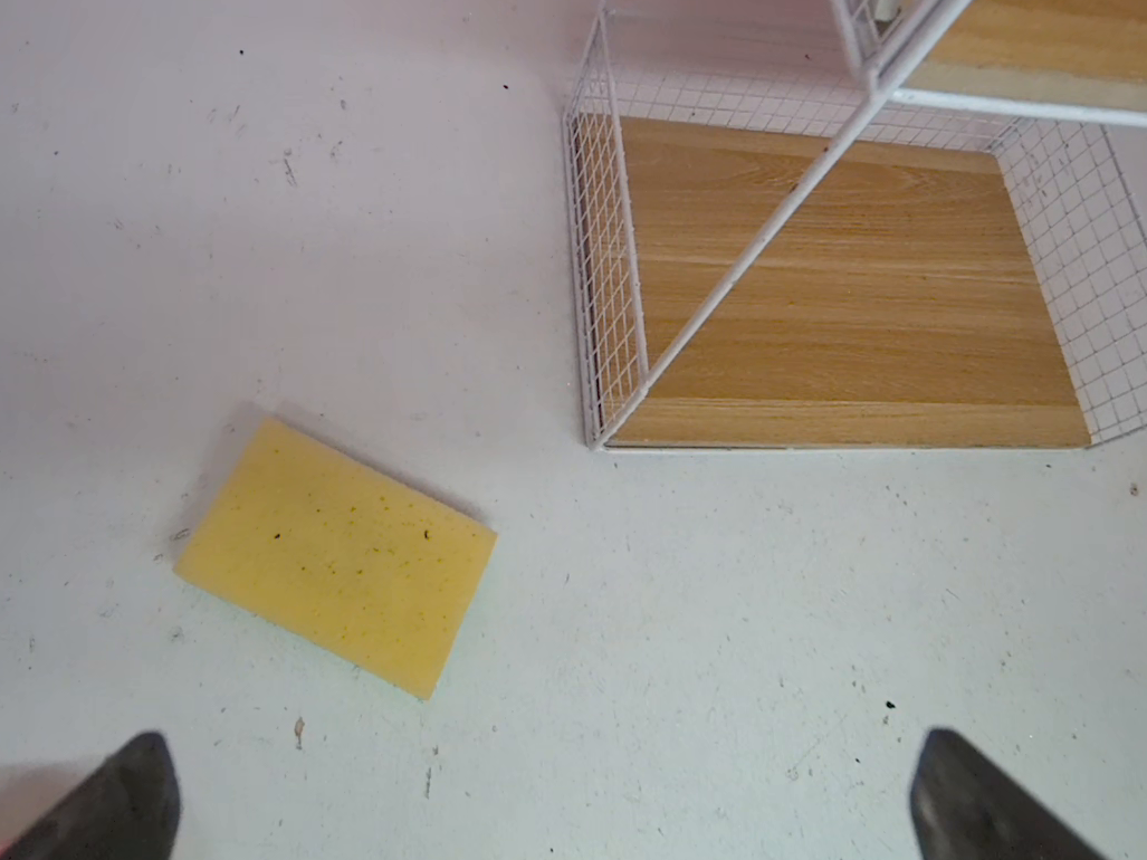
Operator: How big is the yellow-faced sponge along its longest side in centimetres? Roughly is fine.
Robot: 13 cm end to end.
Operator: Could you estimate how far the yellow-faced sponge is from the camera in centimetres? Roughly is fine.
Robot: Maybe 31 cm.
